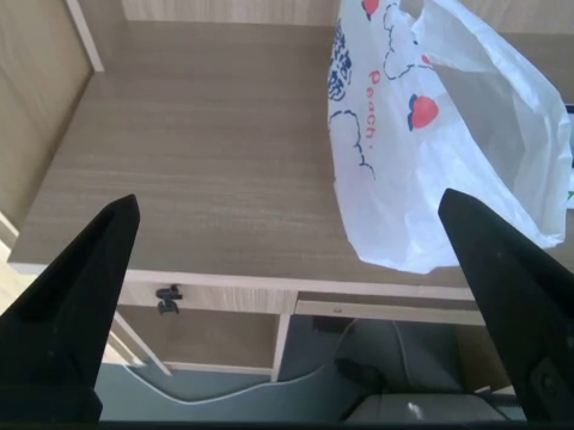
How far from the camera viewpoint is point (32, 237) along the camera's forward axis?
1.372ft

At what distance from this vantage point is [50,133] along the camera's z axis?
500 mm

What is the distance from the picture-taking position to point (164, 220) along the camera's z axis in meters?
0.44

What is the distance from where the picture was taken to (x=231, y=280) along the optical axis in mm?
415

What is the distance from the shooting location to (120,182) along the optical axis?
0.47 m

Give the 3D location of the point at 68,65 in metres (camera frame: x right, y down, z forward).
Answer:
(-0.305, -0.210, 0.524)

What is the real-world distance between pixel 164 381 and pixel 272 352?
0.971 ft

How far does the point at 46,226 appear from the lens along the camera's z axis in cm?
42.6

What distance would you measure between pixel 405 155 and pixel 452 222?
0.761 ft

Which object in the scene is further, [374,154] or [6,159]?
[6,159]

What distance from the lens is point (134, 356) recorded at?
92.6cm

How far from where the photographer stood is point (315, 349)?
1.07 m

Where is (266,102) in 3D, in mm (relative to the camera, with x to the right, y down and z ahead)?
(-31, -163, 570)

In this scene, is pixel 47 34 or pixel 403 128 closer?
pixel 403 128

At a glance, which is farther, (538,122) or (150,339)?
(150,339)

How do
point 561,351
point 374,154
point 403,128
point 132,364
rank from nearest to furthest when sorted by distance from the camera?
1. point 561,351
2. point 403,128
3. point 374,154
4. point 132,364

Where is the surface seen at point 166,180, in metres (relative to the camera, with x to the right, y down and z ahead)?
(-0.148, -0.042, 0.474)

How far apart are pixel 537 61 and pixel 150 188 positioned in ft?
2.12

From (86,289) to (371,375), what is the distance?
3.520ft

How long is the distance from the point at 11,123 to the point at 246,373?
77.1 cm

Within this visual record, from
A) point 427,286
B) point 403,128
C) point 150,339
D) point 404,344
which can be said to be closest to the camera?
point 403,128

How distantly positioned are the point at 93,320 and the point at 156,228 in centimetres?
35.6

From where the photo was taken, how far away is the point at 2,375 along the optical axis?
65 millimetres
